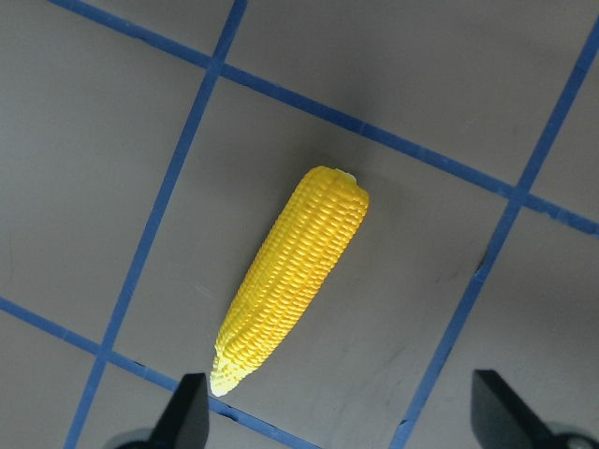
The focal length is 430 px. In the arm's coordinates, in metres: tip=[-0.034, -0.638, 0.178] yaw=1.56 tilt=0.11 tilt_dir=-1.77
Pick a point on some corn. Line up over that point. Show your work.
Corn: at (321, 217)
Spot straight below the gripper: (341, 283)
Gap right in the picture ≈ -0.013 m
Gap up in the picture ≈ 0.053 m
Picture right, in the arm's axes = (cos(yaw), sin(yaw)) = (cos(1.56), sin(1.56)) = (0.011, 1.000)
Picture up, in the arm's axes = (-sin(yaw), cos(yaw)) = (-1.000, 0.011)
Move = gap right × picture right + gap up × picture up = -0.013 × (0.011, 1.000) + 0.053 × (-1.000, 0.011) = (-0.053, -0.012) m
Goal = tip + move = (-0.034, -0.638) + (-0.053, -0.012) = (-0.087, -0.650) m
Length of the move = √((-0.053)² + (-0.012)²) = 0.054 m
Lined up already (within 0.02 m)? 0.054 ≥ 0.02, so no
